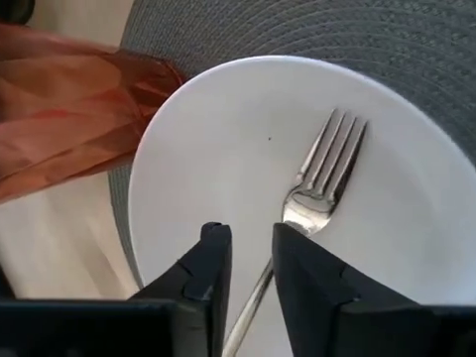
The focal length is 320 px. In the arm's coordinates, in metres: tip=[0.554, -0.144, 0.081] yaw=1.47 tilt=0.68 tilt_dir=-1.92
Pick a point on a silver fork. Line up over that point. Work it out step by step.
Silver fork: pixel (312, 198)
Going straight down, the gripper lands at: (325, 200)
Gap right in the picture ≈ -0.007 m
Gap up in the picture ≈ 0.000 m
Picture right, in the arm's axes = (cos(yaw), sin(yaw)) = (cos(1.47), sin(1.47)) = (0.101, 0.995)
Picture up, in the arm's axes = (-sin(yaw), cos(yaw)) = (-0.995, 0.101)
Move = gap right * picture right + gap up * picture up = -0.007 * (0.101, 0.995) + 0.000 * (-0.995, 0.101) = (-0.001, -0.007) m
New position = tip + move = (0.554, -0.144) + (-0.001, -0.007) = (0.553, -0.151) m
Distance to move = sqrt((-0.001)^2 + (-0.007)^2) = 0.007 m
Lined up already (within 0.02 m)? 0.007 < 0.02, so yes
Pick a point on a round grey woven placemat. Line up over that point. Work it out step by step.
Round grey woven placemat: pixel (449, 50)
Going straight down, the gripper lands at: (325, 200)
Gap right in the picture ≈ 0.043 m
Gap up in the picture ≈ 0.068 m
Picture right, in the arm's axes = (cos(yaw), sin(yaw)) = (cos(1.47), sin(1.47)) = (0.101, 0.995)
Picture up, in the arm's axes = (-sin(yaw), cos(yaw)) = (-0.995, 0.101)
Move = gap right * picture right + gap up * picture up = 0.043 * (0.101, 0.995) + 0.068 * (-0.995, 0.101) = (-0.063, 0.050) m
New position = tip + move = (0.554, -0.144) + (-0.063, 0.050) = (0.491, -0.094) m
Distance to move = sqrt((-0.063)^2 + 0.050^2) = 0.080 m
Lined up already (within 0.02 m)? 0.080 >= 0.02, so no
